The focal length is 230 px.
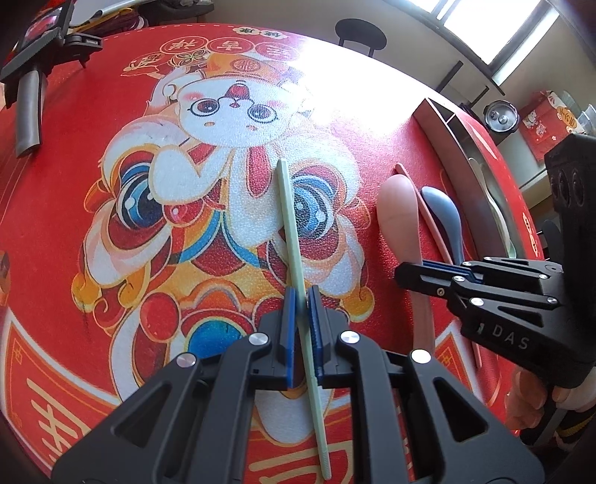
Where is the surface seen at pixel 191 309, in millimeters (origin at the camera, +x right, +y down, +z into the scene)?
(-57, 38, 111)

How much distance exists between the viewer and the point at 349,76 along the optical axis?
0.278 m

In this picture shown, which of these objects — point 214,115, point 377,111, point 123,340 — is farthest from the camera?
point 377,111

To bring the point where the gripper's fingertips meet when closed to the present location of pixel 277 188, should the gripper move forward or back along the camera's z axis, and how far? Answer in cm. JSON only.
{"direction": "forward", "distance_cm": 2.6}

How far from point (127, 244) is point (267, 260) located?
8.8 cm

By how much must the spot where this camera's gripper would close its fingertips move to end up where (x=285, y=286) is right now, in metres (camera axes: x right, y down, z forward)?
(-0.007, -0.007, 0.002)

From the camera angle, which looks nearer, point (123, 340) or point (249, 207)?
point (123, 340)

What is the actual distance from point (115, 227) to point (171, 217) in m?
0.041

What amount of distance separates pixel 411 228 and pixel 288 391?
12.8cm

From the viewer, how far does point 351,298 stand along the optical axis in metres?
0.141

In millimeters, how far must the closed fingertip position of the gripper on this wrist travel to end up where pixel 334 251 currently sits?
41

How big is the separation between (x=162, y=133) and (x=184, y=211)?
79 mm

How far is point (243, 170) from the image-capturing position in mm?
154

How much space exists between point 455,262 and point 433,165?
0.429 ft

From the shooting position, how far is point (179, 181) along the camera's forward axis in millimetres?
137

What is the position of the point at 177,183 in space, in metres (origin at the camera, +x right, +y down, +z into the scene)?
(-0.080, -0.037, 0.136)

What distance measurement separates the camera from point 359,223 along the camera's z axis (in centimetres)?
16.6

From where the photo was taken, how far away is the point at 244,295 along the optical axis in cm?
12.3

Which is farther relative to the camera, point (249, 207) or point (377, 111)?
point (377, 111)

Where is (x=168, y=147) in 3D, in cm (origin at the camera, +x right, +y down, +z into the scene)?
(-9.8, -6.9, 14.4)

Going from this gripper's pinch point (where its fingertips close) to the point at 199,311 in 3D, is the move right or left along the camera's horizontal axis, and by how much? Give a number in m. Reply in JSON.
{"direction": "left", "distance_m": 0.053}

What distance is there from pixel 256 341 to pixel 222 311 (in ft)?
0.152

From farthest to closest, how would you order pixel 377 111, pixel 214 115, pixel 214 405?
1. pixel 377 111
2. pixel 214 115
3. pixel 214 405

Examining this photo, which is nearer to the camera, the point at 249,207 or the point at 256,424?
the point at 256,424

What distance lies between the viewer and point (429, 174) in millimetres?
230

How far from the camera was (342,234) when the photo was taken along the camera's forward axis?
157 millimetres

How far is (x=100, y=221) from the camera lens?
4.26 inches
